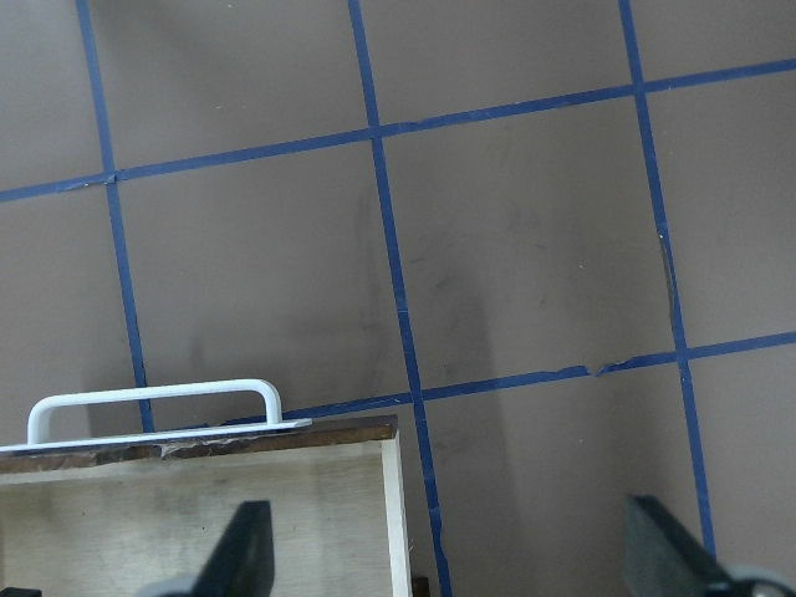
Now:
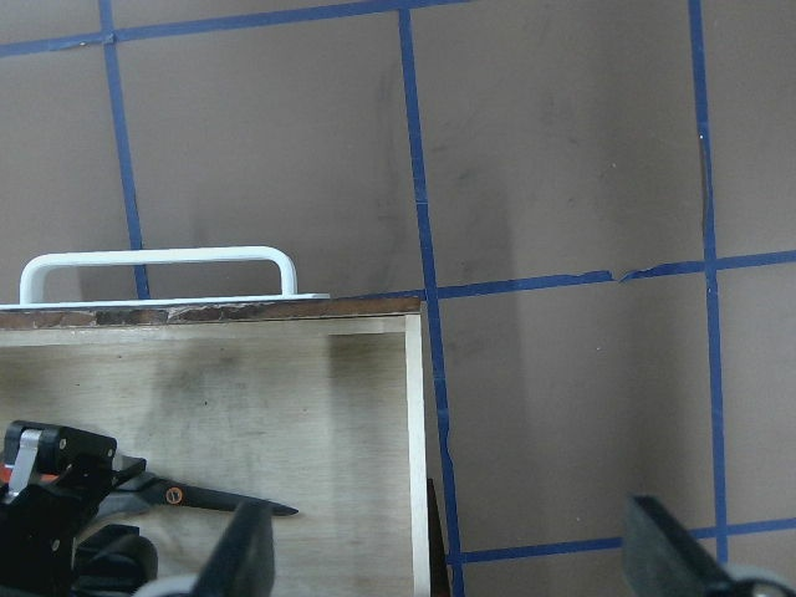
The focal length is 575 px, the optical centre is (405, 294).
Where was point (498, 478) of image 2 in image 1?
[492, 574]
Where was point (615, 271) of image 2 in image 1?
[590, 366]
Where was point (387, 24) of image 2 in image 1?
[362, 152]
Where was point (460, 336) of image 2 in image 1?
[447, 435]
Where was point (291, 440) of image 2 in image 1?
[283, 558]
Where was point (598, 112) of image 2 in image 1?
[562, 219]
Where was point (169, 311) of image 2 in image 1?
[163, 448]
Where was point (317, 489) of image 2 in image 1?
out of view
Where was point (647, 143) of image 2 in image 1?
[610, 245]
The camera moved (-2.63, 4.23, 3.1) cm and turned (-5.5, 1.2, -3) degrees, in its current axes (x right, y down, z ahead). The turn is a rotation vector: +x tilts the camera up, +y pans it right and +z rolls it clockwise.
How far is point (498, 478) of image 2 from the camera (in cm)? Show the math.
Match in image 1: (492, 574)
Lens distortion: small
Corrected for the turn = (492, 574) rotated by (5.5, -1.2, 3) degrees = (464, 512)
Parallax in x = 464 − 498 = -34 px
Pixels from centre = 464 − 405 = 59 px
Depth = (focal length × move right − pixels from centre × move ahead) / parallax = (575 × (-2.63) − 59 × 3.1) / (-34) = (-1512.25 − 182.9) / (-34) = -1695.15 / (-34) = 49.9 cm
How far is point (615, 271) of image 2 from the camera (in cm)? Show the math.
Match in image 1: (590, 366)
Lens distortion: small
Corrected for the turn = (590, 366) rotated by (5.5, -1.2, 3) degrees = (573, 319)
Parallax in y = 319 − 271 = 48 px
Pixels from centre = 319 − 294 = 25 px
Depth = (focal length × move down − pixels from centre × move ahead) / parallax = (575 × 4.23 − 25 × 3.1) / 48 = (2432.25 − 77.5) / 48 = 2354.75 / 48 = 49.1 cm
